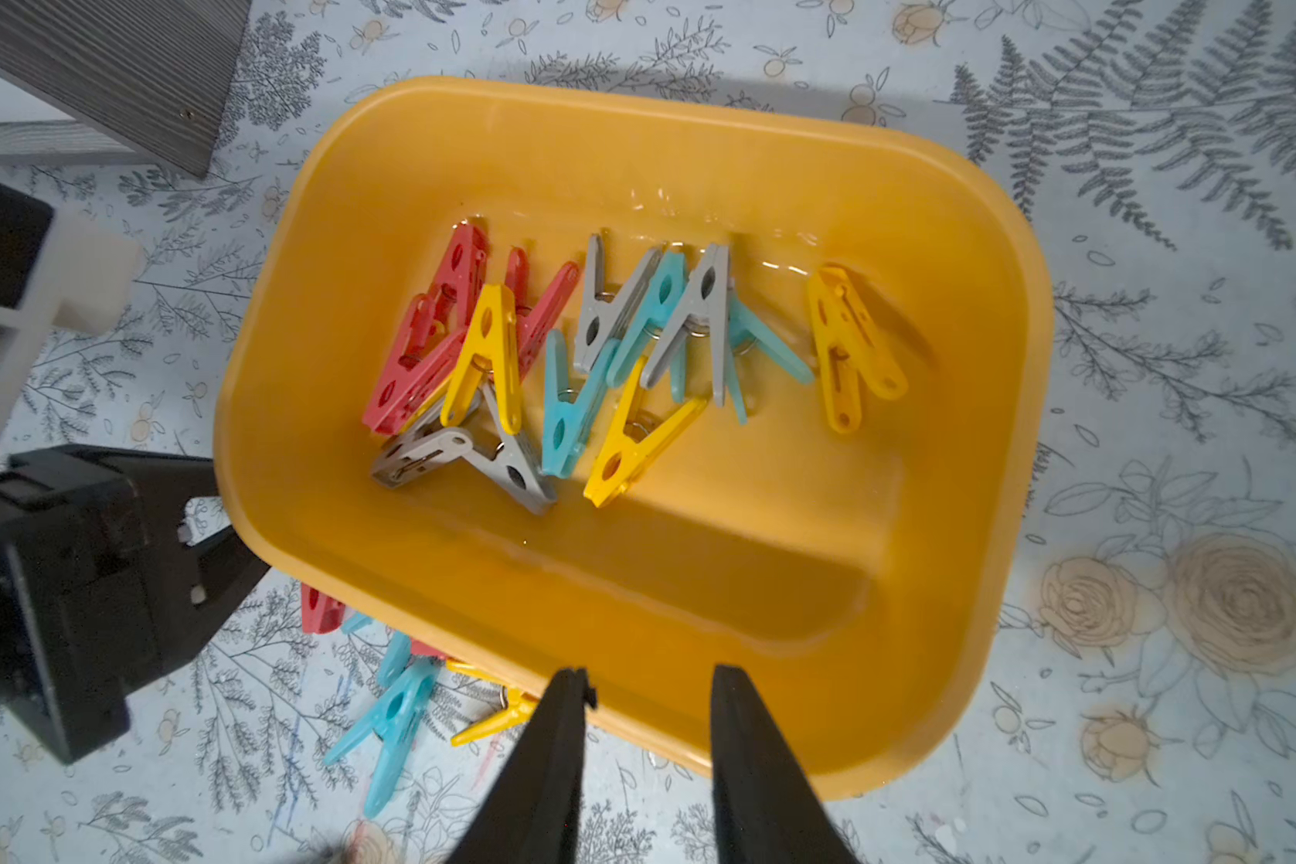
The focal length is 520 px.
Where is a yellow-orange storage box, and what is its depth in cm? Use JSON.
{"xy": [715, 579], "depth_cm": 19.6}
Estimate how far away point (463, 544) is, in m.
0.21
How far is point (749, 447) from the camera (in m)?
0.20
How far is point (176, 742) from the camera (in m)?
0.24
